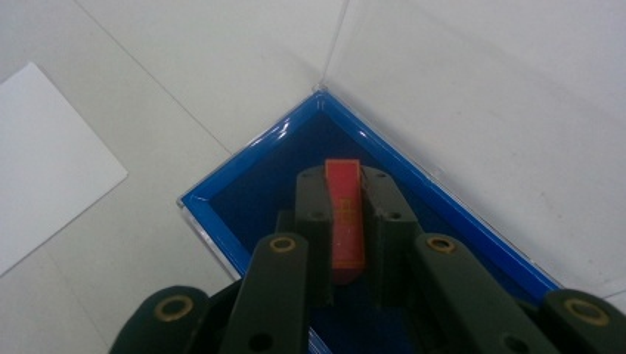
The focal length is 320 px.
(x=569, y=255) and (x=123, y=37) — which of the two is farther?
(x=123, y=37)

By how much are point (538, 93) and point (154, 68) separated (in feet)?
0.694

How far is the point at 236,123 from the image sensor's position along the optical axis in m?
0.168

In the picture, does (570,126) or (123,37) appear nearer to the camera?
(570,126)

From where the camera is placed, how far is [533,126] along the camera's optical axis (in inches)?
6.24

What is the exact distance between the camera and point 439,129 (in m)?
0.160

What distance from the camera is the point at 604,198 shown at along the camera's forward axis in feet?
0.469

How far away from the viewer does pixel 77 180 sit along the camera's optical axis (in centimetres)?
15.9

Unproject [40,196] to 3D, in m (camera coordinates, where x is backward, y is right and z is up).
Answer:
(-0.156, -0.133, -0.009)

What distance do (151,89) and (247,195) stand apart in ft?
0.315

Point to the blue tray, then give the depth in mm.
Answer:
(222, 202), 134 mm

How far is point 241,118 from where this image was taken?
169mm

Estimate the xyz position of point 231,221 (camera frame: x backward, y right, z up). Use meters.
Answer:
(-0.131, -0.033, -0.018)

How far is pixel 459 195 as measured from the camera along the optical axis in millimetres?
147

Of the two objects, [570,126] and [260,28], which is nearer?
[570,126]

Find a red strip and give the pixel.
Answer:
(344, 214)

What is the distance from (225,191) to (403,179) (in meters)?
0.076

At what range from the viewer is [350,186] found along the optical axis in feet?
0.321

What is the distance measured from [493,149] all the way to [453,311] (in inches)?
5.01
